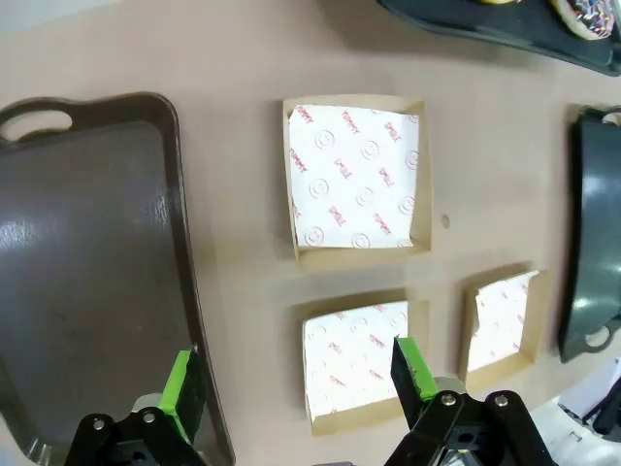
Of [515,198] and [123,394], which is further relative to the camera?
[515,198]

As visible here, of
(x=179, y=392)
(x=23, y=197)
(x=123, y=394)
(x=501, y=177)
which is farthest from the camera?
(x=501, y=177)

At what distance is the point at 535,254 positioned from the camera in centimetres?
40.0

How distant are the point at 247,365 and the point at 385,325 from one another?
0.487 feet

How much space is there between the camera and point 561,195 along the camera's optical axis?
1.287ft

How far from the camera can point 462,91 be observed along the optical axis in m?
0.33

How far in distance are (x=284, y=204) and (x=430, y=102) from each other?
0.601 feet

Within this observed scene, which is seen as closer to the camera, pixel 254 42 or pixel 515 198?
pixel 254 42

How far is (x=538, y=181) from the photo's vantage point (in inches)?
14.89

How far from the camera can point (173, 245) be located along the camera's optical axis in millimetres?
292

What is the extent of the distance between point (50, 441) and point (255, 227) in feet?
1.22

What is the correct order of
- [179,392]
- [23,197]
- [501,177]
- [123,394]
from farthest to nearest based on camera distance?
[501,177] → [123,394] → [23,197] → [179,392]

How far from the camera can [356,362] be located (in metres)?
0.36

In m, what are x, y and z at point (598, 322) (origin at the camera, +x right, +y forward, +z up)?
(0.534, 0.467, -0.150)

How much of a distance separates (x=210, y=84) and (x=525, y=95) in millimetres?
367

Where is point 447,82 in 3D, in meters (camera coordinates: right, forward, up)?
(0.152, 0.327, 0.168)

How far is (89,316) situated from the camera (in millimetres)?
287

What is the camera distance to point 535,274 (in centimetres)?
39.0

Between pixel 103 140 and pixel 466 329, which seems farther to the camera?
pixel 466 329

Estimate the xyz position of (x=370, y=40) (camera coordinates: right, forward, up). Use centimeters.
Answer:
(6.4, 30.2, 19.5)

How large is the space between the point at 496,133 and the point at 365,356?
293mm

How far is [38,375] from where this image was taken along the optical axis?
0.28m

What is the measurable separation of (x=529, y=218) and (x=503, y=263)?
6.9cm
